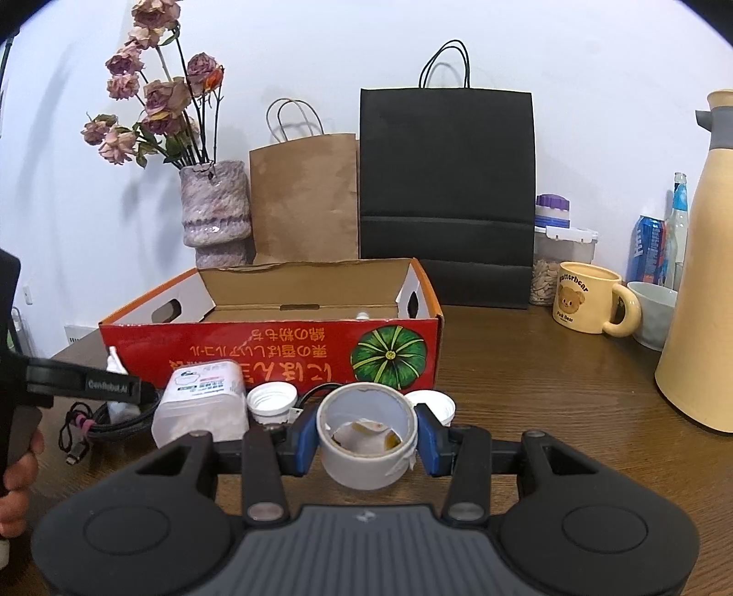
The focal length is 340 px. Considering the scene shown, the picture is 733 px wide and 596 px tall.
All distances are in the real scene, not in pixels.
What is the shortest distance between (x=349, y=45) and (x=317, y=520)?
67.9 centimetres

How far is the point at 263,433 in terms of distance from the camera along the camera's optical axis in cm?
9.2

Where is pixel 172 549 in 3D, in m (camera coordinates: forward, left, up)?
(0.040, 0.032, -0.035)

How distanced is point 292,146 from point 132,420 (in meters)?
0.486

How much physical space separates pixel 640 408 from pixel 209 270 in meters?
0.566

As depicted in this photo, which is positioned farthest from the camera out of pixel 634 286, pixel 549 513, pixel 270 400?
pixel 634 286

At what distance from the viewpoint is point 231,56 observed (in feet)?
1.599

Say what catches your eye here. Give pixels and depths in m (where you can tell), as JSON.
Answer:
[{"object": "white cotton-swab tub", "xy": [201, 404], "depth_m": 0.198}, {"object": "bear mug", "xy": [591, 302], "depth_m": 0.367}, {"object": "red cardboard box", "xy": [274, 353], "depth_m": 0.263}, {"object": "tall jug", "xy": [701, 266]}]

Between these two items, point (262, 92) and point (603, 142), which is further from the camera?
point (262, 92)

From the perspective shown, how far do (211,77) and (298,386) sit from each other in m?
0.415

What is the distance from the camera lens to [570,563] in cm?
3.7

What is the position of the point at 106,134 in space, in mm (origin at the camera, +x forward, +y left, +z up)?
(376, 446, 335)

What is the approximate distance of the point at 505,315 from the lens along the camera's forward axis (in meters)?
0.447

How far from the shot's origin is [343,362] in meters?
0.265

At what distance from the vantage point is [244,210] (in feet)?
1.821

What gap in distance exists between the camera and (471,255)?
1.506ft

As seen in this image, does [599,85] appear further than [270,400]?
Yes

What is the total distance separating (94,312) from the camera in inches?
33.24
